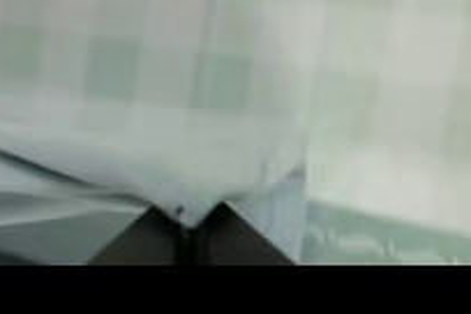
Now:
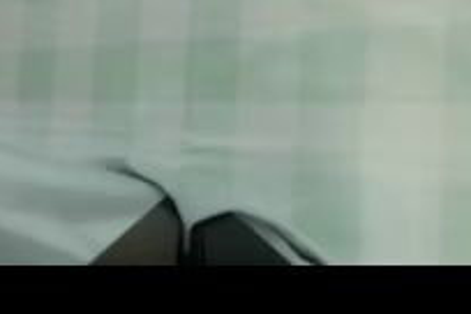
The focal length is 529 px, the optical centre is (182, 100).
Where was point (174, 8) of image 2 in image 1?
out of view
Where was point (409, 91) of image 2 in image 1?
out of view
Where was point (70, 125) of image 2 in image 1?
out of view
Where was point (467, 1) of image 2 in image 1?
out of view
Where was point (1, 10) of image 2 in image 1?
out of view
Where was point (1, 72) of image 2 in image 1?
out of view
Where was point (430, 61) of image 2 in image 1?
out of view
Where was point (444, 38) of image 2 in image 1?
out of view
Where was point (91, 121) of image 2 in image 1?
out of view
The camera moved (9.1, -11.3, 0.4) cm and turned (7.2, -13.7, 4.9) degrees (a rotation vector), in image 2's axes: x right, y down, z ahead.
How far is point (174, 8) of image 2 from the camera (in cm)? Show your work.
In image 1: out of view, so can't triangulate
Depth by eye ≈ 37.9 cm
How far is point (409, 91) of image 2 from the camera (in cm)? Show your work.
In image 1: out of view, so can't triangulate
Depth by eye ≈ 29.5 cm
